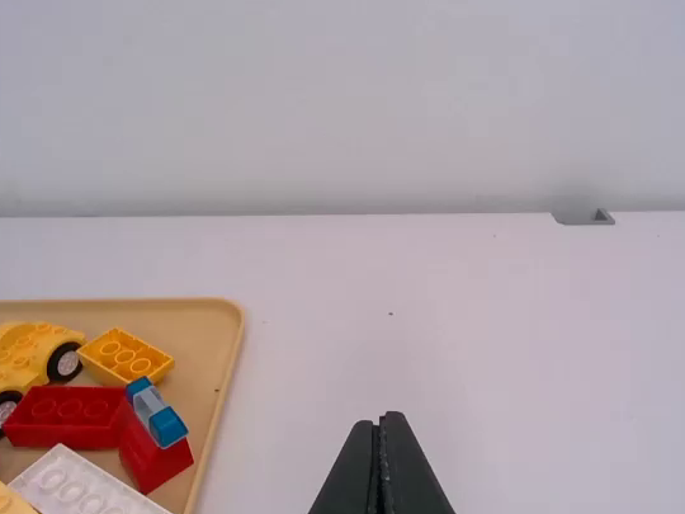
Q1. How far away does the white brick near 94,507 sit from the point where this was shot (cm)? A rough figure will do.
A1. Roughly 26 cm from the viewpoint.

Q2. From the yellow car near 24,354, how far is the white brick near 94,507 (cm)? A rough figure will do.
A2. About 14 cm, straight-line.

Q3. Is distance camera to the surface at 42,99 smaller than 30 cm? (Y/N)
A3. N.

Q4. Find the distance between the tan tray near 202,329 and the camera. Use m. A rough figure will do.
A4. Estimated at 0.40 m.

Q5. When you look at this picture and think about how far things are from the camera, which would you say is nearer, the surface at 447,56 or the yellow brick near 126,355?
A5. That would be the yellow brick near 126,355.

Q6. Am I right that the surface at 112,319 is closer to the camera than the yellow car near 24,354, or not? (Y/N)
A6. N.

